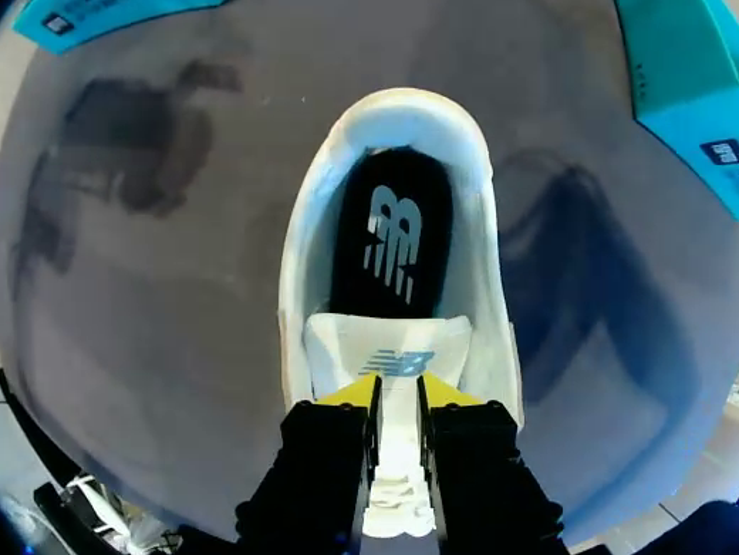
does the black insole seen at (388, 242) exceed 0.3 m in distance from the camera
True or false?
false
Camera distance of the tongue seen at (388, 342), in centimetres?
10.9
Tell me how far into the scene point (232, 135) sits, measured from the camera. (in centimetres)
18.1
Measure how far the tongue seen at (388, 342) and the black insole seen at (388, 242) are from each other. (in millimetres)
61
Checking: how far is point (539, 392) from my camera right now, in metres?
0.215
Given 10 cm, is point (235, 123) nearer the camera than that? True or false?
false
